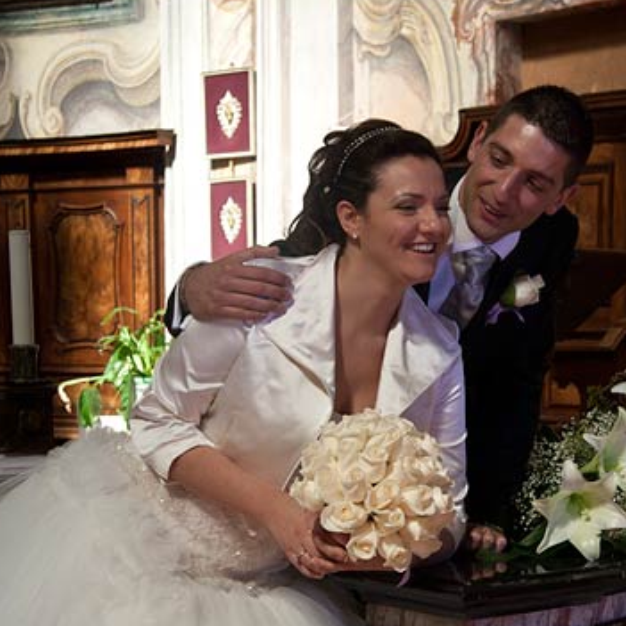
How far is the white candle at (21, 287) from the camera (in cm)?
365.2
